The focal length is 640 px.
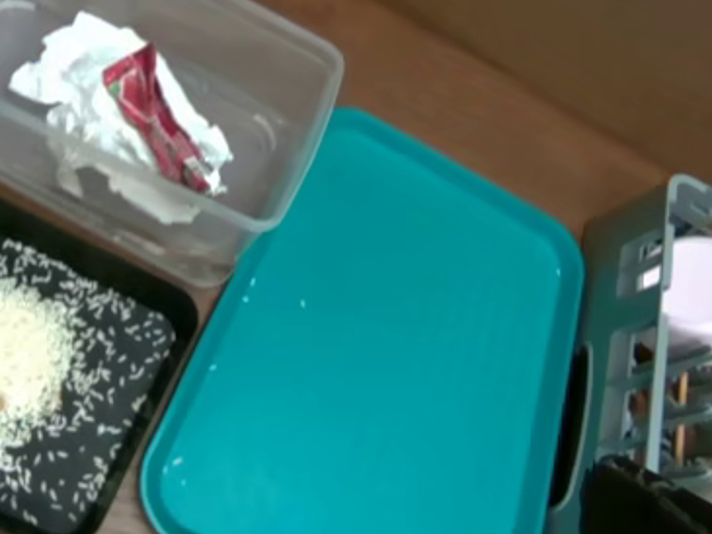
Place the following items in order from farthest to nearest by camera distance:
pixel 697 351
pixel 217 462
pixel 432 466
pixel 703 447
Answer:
pixel 703 447, pixel 697 351, pixel 432 466, pixel 217 462

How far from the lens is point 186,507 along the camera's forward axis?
42.5cm

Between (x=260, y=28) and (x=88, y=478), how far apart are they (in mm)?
362

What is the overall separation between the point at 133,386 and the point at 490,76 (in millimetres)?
522

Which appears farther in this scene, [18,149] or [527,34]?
[527,34]

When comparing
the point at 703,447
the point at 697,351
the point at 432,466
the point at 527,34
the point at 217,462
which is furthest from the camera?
the point at 527,34

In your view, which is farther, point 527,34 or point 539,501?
point 527,34

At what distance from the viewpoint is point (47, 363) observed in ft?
1.376

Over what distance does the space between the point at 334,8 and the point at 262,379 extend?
0.417 m

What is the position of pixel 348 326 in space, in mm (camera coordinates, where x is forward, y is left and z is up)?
(530, 8, -49)

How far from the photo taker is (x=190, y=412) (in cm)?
44.9

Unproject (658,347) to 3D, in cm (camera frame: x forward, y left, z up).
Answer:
(52.2, -23.3, -6.3)

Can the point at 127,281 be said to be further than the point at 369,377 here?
No

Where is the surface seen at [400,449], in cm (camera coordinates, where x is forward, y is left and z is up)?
(50.8, -3.4, -14.4)

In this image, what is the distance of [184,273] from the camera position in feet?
1.591

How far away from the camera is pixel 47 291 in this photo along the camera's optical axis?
1.438 feet

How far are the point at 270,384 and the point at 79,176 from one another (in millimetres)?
210

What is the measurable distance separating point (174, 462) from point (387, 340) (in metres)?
0.201

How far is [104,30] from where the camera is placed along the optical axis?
0.518 metres

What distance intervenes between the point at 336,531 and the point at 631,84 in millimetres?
550

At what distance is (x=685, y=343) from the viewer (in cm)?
58.0

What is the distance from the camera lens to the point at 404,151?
623mm

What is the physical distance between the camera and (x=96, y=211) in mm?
457
